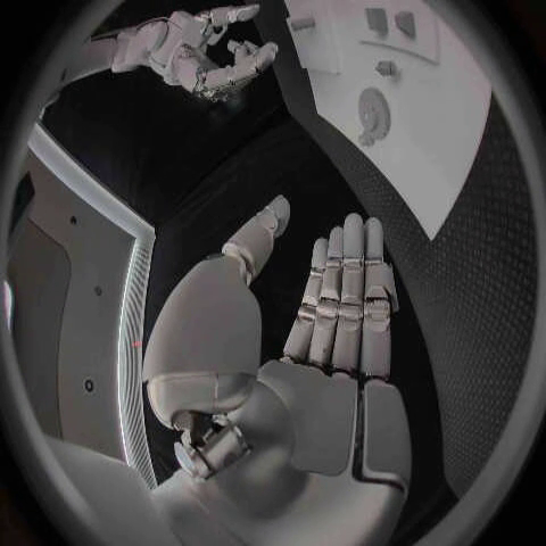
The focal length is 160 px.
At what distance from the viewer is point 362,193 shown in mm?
297

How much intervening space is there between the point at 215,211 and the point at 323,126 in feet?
2.438

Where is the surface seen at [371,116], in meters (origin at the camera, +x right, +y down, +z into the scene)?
(0.119, -0.156, 0.134)

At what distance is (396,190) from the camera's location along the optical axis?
0.178m

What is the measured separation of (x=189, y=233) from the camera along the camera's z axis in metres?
0.925

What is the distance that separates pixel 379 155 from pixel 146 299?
140.5cm

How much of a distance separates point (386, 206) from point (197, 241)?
92.8 centimetres

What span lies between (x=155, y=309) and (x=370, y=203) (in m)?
1.232

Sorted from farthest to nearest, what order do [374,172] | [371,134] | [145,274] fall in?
1. [145,274]
2. [374,172]
3. [371,134]

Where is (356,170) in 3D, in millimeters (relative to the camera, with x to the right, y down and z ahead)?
(169, -173, 274)

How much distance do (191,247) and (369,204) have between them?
92.3 centimetres

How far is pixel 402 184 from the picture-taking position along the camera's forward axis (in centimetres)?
15.8

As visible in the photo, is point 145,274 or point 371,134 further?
point 145,274

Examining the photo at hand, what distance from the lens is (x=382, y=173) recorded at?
0.630ft

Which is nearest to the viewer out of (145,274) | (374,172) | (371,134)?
(371,134)

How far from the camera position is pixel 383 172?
0.613ft

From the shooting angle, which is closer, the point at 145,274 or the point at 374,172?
the point at 374,172

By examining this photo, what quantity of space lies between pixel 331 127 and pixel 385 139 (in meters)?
0.190

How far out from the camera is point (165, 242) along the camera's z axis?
1017 millimetres

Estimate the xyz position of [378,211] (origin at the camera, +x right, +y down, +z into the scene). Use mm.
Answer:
(201, -98, 259)

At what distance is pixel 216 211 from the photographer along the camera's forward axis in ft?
2.905

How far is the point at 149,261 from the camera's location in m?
1.054
